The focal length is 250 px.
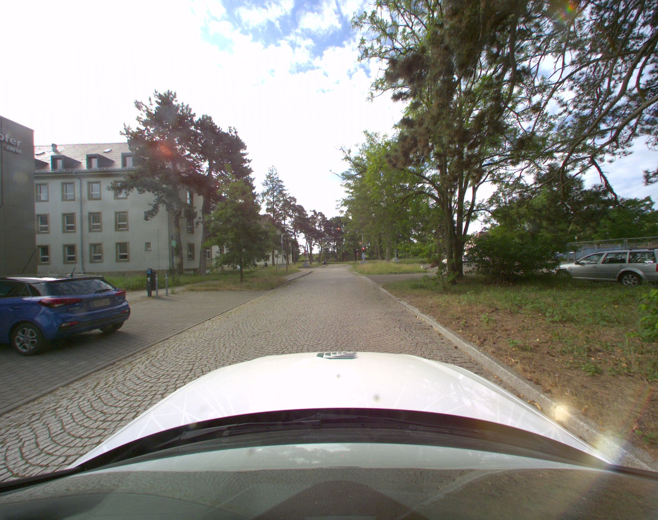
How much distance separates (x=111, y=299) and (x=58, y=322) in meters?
0.96

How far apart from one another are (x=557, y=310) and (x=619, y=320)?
1.07 m

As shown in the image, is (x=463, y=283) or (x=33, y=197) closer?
(x=463, y=283)

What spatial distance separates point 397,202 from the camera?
14.3m

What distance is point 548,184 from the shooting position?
30.0ft

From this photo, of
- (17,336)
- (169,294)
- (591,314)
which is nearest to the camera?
(591,314)

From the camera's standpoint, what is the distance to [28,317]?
468cm

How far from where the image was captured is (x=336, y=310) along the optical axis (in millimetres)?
7564

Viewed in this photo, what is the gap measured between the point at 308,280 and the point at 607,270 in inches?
638

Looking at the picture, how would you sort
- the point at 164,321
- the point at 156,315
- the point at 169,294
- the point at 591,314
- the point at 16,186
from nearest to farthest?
1. the point at 591,314
2. the point at 164,321
3. the point at 156,315
4. the point at 169,294
5. the point at 16,186

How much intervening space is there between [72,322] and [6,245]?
1652 cm

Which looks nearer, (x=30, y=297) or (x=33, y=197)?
(x=30, y=297)

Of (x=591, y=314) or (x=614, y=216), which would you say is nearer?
(x=591, y=314)

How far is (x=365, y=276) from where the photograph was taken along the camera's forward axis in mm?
22124

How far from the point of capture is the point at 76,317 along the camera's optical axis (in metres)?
4.94

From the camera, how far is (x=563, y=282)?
30.7 feet

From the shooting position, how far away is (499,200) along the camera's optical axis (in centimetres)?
1145

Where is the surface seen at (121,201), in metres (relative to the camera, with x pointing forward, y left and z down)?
(27.52, 23.76, -6.28)

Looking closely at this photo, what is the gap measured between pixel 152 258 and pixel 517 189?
32.6 m

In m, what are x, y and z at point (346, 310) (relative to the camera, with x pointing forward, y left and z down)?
(7.48, -0.39, 1.54)

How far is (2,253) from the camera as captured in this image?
13845 mm

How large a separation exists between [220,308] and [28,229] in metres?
16.1

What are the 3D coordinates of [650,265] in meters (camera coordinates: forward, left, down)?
(8.45, -10.88, 0.23)
